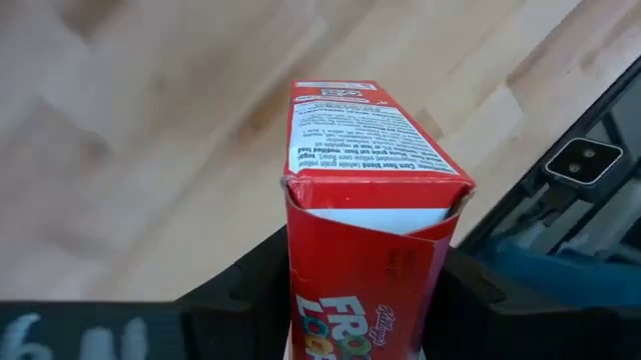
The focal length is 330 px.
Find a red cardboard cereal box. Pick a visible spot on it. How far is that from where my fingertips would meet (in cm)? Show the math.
Where the fingertips would meet: pixel (352, 239), depth ~ 11.0 cm
Red cardboard cereal box: pixel (377, 186), depth ~ 6.0 cm
Ahead = object depth - fingertip depth = 6.0 - 11.0 = -5.0 cm
Right of the fingertips ~ 0.0 cm
Down from the fingertips ~ -1.8 cm
Total distance = sqrt(ahead**2 + right**2 + down**2) = sqrt((-5.0)**2 + 0.0**2 + (-1.8)**2) = 5.3 cm
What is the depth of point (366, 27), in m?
0.226
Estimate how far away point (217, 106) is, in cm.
21.3
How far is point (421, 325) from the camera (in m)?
0.075
